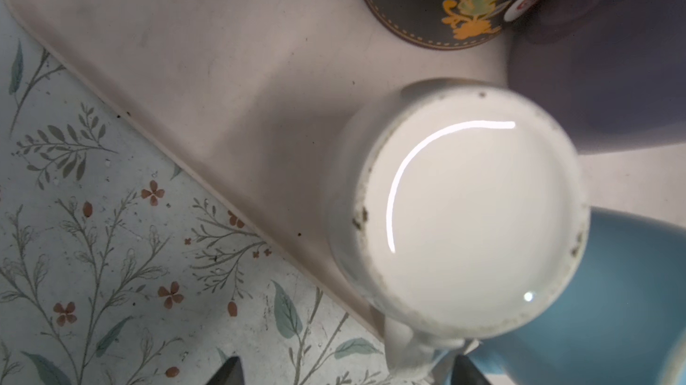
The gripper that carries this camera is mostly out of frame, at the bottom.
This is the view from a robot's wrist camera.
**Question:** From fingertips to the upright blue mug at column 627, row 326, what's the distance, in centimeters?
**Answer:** Right now, the upright blue mug at column 627, row 326 is 7.5 cm from the gripper tips.

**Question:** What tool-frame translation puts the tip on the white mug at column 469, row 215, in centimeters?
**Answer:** Relative to the jaws and in their own frame, the white mug at column 469, row 215 is 2.7 cm to the right, 5.2 cm up and 0.2 cm back.

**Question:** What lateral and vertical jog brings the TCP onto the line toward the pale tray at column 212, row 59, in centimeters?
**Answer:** Centering the claw on the pale tray at column 212, row 59 means moving it 7.2 cm to the left and 7.2 cm up.

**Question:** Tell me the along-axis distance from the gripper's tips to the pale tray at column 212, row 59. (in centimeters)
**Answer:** The axial distance from the jaws to the pale tray at column 212, row 59 is 12.1 cm.

